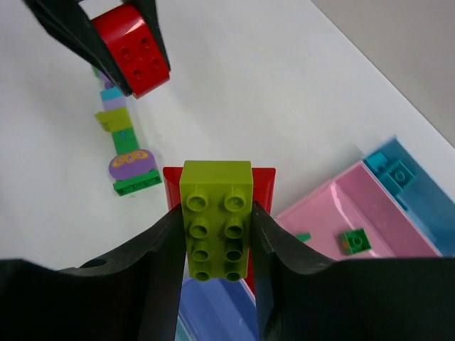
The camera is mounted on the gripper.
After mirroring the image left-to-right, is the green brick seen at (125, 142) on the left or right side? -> right
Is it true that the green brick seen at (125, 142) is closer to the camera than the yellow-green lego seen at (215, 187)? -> no
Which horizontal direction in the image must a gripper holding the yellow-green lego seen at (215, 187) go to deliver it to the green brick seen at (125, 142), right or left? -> left
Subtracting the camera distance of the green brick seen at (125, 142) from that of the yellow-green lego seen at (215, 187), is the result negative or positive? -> negative
